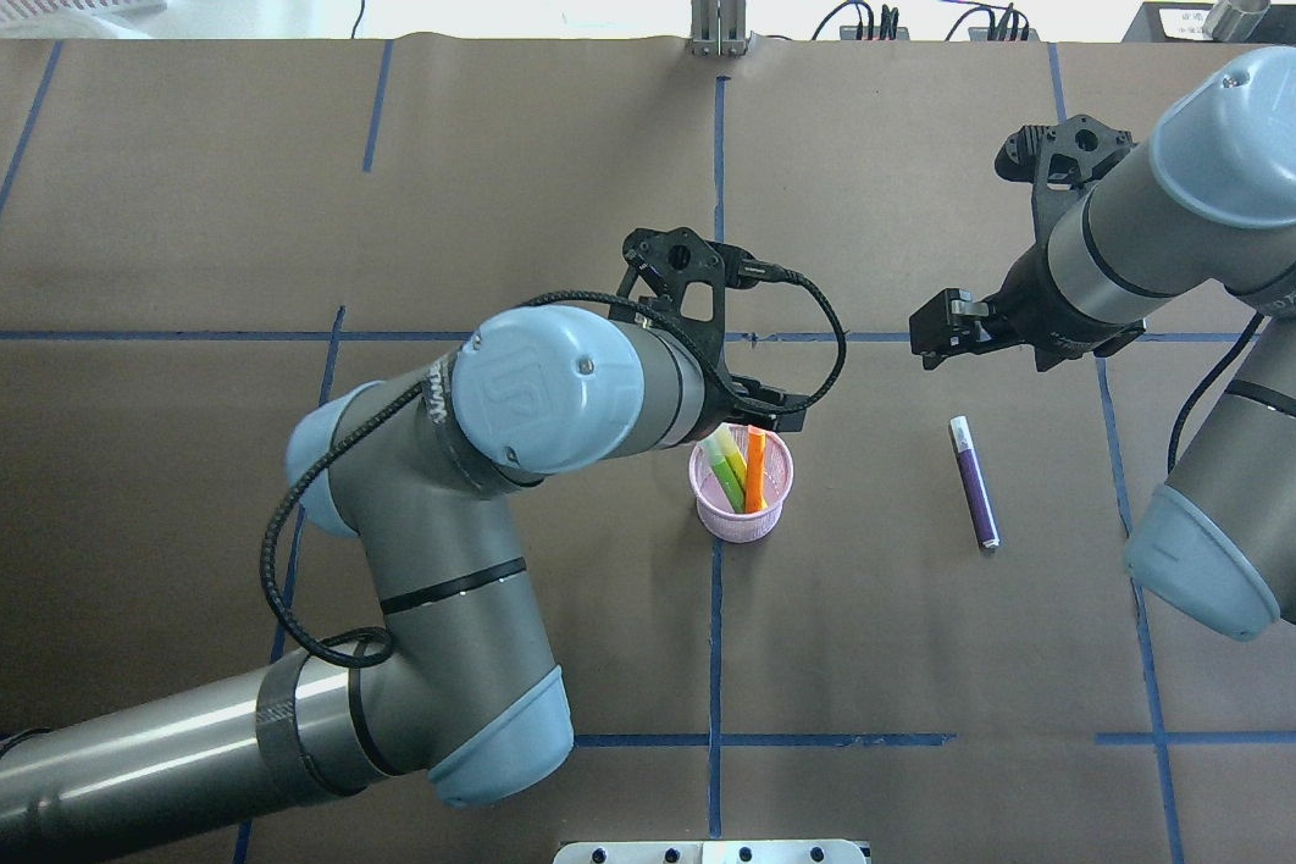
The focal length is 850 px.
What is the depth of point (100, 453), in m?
0.85
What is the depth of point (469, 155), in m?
0.97
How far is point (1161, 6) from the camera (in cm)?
111.7
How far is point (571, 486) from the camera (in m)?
0.84
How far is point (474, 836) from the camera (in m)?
0.73
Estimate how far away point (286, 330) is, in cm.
89.4
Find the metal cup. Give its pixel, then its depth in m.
(1229, 21), 1.075 m
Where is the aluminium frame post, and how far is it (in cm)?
(718, 27), 99.2 cm
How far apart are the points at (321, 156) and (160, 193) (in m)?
0.18
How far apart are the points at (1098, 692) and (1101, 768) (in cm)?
6.4
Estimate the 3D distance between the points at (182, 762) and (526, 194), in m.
0.69
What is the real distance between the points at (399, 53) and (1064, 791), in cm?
107.0
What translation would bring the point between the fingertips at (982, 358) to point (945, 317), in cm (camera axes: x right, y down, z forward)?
-5.4, -1.7, -10.4
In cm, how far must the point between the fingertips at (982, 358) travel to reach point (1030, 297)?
15.6
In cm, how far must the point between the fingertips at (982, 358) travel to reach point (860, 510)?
22.5
